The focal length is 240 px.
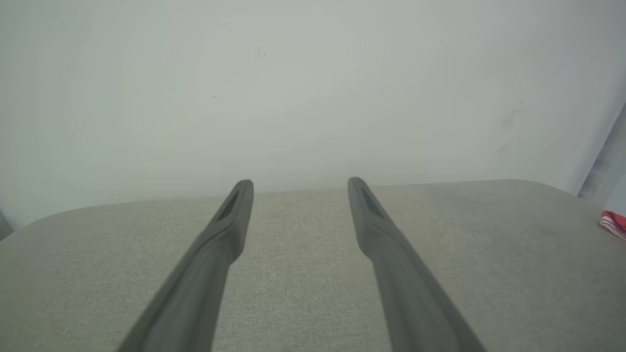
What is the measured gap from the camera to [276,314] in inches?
8.90

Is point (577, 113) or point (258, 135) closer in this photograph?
point (258, 135)

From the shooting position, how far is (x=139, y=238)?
0.321 m

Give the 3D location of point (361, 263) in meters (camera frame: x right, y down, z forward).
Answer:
(0.058, 0.116, 0.289)

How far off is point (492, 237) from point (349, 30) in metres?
0.481

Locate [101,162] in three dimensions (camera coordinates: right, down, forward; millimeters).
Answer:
(-489, -12, 537)

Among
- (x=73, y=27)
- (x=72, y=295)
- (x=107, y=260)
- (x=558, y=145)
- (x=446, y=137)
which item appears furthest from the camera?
(x=558, y=145)

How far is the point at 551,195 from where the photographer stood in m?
0.487

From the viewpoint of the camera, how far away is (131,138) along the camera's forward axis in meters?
0.529

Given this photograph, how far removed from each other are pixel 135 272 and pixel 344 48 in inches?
21.58

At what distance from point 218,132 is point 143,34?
0.236 metres

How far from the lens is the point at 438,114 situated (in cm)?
65.8

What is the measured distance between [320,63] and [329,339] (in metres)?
0.512

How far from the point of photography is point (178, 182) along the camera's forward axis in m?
0.589

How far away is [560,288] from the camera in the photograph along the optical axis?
0.857 ft

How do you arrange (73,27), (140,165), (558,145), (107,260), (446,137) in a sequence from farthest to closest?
(558,145), (446,137), (140,165), (73,27), (107,260)

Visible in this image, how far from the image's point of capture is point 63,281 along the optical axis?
249mm

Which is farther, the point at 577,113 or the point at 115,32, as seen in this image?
the point at 577,113

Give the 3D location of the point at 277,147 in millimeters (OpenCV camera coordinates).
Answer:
(-90, -49, 600)

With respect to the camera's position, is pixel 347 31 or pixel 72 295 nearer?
pixel 72 295

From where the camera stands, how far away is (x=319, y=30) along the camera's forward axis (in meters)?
0.516

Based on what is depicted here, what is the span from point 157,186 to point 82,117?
20.9cm

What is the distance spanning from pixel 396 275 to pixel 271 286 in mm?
229
